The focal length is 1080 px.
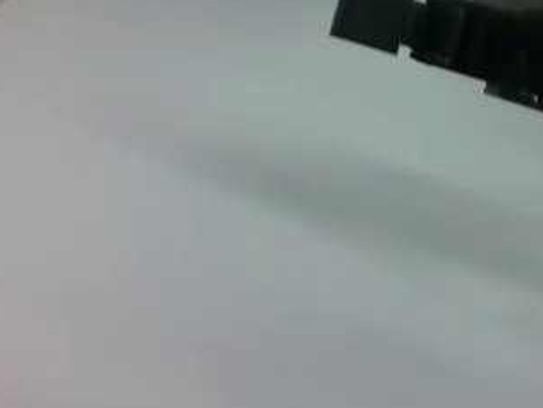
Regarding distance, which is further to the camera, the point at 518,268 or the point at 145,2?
the point at 145,2

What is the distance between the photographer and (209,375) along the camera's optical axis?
37.8 cm

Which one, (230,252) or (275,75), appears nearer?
(230,252)

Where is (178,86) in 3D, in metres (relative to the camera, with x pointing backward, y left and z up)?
(-0.509, 0.043, 0.055)

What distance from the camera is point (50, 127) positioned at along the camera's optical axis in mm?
468

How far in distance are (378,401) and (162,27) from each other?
0.246 metres

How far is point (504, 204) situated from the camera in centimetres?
48.1

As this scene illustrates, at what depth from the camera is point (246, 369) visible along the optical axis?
0.382 m

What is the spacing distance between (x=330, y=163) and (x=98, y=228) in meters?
0.112

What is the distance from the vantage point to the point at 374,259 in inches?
17.24

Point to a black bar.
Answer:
(374,13)

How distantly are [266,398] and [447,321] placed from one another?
0.084 metres

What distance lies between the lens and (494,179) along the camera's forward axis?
1.627 ft

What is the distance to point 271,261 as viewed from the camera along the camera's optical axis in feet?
1.402

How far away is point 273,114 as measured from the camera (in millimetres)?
504

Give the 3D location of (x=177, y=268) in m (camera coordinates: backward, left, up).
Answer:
(-0.415, 0.035, -0.024)

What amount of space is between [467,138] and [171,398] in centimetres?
21.9

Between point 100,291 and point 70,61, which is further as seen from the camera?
point 70,61
